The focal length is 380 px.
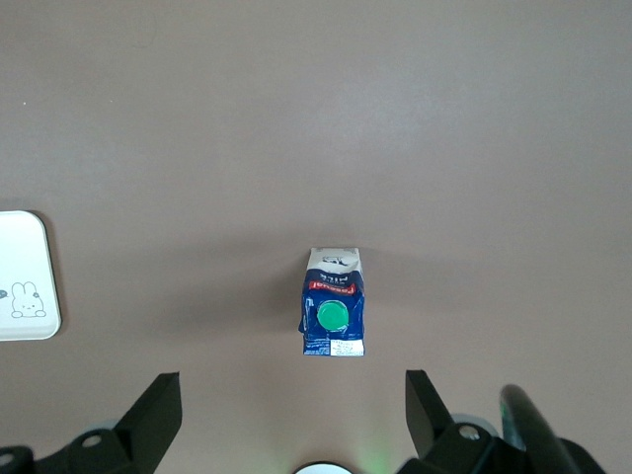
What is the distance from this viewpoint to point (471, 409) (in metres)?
0.662

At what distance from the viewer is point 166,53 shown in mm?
569

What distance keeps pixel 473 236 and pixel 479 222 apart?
0.023m

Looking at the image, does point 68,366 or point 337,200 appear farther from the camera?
point 68,366

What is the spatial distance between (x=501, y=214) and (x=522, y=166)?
7.9 cm

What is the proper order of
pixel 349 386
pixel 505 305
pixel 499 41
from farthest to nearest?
pixel 349 386 > pixel 505 305 > pixel 499 41

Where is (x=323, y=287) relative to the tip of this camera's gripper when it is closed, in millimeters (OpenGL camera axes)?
(17, 2, -286)

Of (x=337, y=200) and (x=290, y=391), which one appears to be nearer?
(x=337, y=200)

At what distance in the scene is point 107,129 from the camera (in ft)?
1.948

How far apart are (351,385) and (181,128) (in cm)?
50.8

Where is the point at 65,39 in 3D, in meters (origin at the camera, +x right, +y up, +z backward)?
(-0.381, 0.299, -0.571)

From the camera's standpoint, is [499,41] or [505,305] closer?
[499,41]

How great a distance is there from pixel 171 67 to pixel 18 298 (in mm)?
467

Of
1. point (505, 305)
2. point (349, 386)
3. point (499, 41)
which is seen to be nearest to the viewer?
point (499, 41)

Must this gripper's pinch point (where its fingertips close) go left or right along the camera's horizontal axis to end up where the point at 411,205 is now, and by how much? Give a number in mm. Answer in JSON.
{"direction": "right", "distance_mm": 156}

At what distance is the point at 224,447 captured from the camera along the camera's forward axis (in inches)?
27.42

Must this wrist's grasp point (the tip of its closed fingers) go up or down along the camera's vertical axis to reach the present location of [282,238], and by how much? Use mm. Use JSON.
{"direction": "up", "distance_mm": 60}

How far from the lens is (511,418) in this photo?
0.120m

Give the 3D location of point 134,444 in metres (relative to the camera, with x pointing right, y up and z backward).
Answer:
(-0.055, -0.062, -0.114)

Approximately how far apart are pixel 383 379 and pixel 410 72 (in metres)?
0.498

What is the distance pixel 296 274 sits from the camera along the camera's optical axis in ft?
2.055

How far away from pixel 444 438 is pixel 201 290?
581 mm

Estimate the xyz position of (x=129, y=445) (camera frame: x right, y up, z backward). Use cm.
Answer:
(-5.6, -6.1, -11.2)

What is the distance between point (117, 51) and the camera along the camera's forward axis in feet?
1.873

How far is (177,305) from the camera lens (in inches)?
25.42

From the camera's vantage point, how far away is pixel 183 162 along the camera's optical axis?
599 mm

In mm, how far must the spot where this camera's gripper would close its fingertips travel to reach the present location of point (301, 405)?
562
